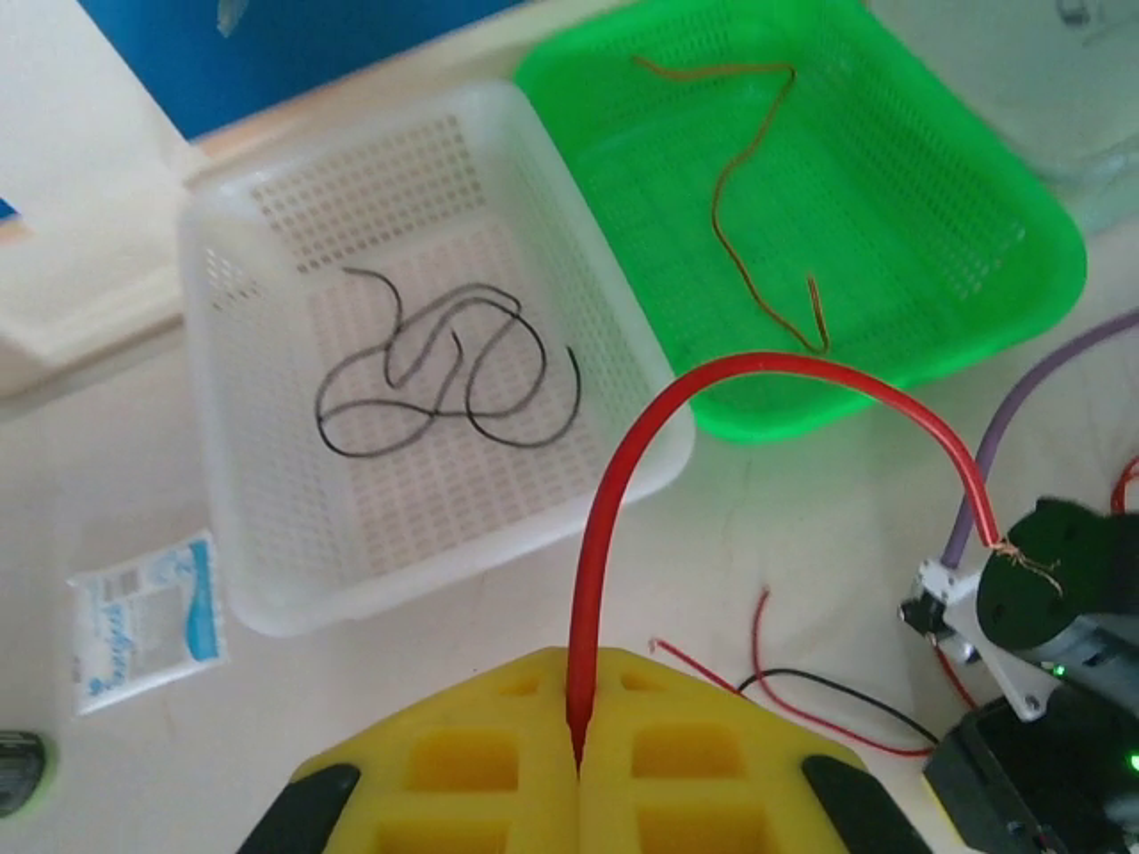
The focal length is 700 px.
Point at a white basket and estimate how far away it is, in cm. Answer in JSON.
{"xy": [449, 191], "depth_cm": 56.1}
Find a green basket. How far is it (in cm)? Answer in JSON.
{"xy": [880, 187], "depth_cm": 52.5}
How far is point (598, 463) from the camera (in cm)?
47.5
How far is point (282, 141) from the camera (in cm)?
51.4
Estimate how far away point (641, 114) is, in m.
0.599
